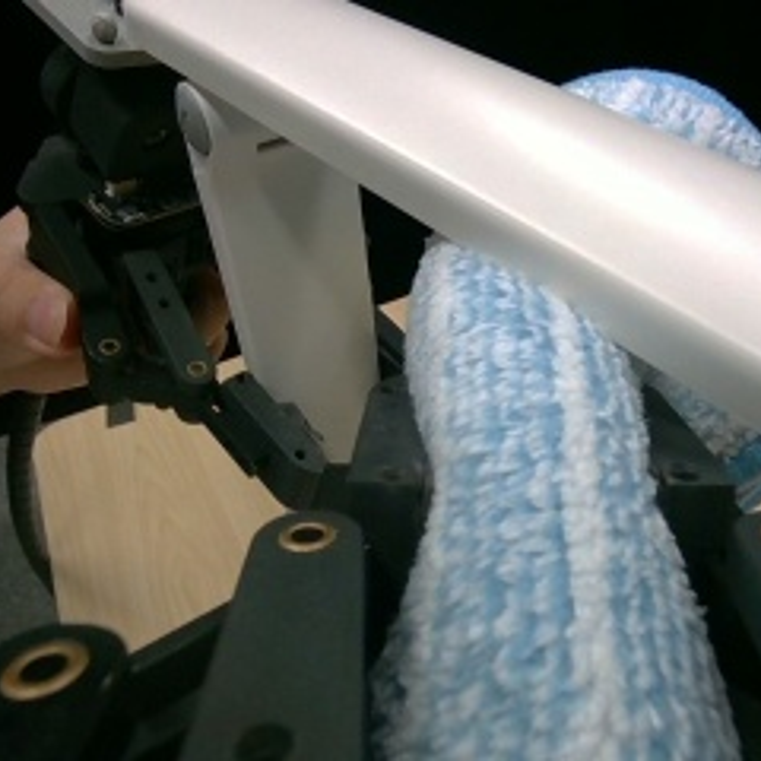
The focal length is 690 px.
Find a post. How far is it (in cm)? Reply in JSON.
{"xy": [283, 271], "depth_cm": 16.4}
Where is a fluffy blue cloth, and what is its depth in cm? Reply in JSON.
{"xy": [553, 524], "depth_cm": 6.8}
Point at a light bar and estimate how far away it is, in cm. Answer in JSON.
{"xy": [661, 204], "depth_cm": 8.1}
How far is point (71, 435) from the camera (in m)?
0.522
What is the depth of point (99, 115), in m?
0.182
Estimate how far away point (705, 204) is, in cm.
8.0
